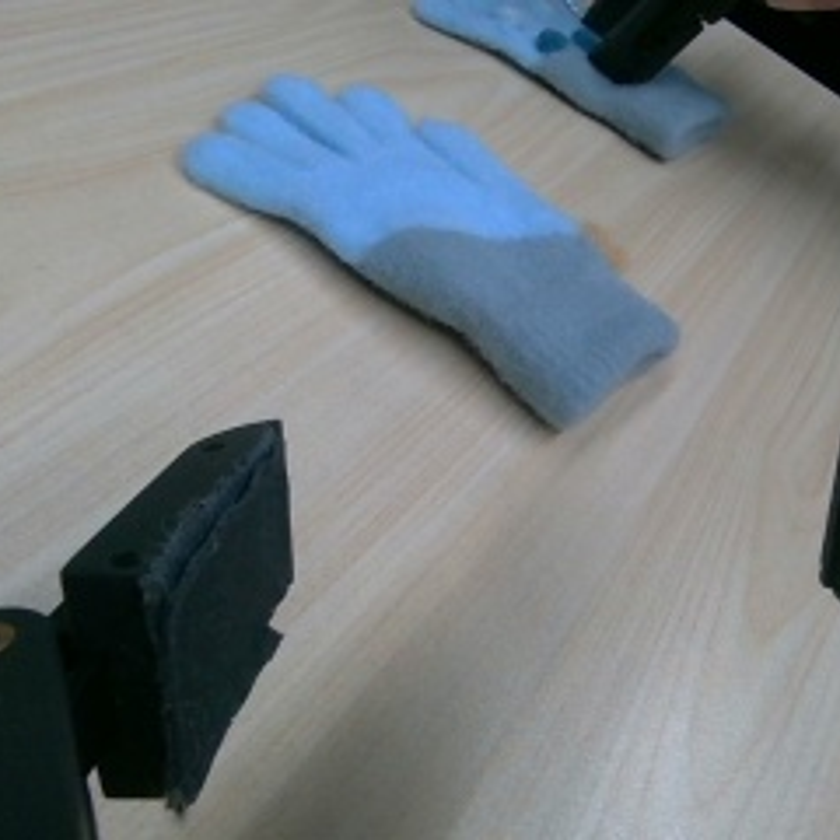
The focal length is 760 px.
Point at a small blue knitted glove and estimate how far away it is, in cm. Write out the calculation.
Location: (397, 190)
Endpoints: (252, 102), (642, 368)
Size in the image = √((642 − 252)² + (368 − 102)²) = 472 px
Physical size ≈ 13.0 cm
Distance from the camera = focal length × physical size / size in the image = 760 × 13.0 / 472 = 20.9 cm
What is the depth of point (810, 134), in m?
0.36
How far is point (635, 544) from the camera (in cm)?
17.3
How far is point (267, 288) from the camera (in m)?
0.18
